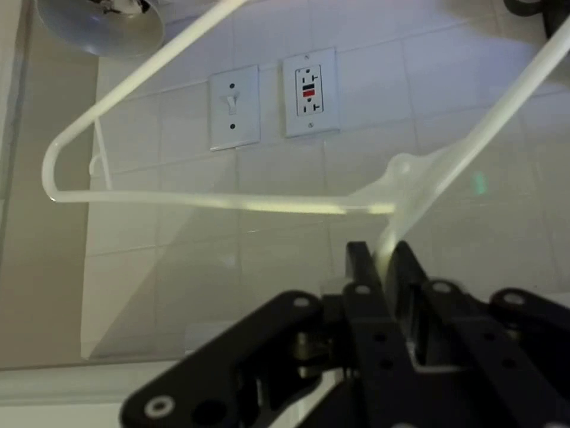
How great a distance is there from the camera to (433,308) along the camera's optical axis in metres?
0.116

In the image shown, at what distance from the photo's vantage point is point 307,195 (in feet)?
1.680

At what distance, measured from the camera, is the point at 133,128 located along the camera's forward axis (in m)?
0.620

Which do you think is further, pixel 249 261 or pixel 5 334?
pixel 5 334

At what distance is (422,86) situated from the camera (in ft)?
1.652

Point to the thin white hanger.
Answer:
(275, 204)

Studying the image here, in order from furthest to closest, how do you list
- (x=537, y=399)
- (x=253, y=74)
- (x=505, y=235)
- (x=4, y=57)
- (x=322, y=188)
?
(x=4, y=57) > (x=253, y=74) > (x=322, y=188) > (x=505, y=235) > (x=537, y=399)

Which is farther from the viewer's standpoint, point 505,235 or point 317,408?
point 505,235

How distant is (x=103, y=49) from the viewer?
61.8cm

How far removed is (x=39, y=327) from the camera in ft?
1.932

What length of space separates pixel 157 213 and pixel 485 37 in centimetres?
45.1

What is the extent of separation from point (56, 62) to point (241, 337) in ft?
2.470

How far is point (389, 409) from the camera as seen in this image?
0.073 metres

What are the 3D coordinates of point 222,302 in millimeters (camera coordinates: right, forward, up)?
(-73, 515, -104)

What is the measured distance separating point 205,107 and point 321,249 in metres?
0.254

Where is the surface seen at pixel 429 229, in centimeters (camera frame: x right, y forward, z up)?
(15.6, 46.3, -1.6)

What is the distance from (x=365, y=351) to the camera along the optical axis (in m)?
0.091

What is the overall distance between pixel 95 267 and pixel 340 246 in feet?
1.073
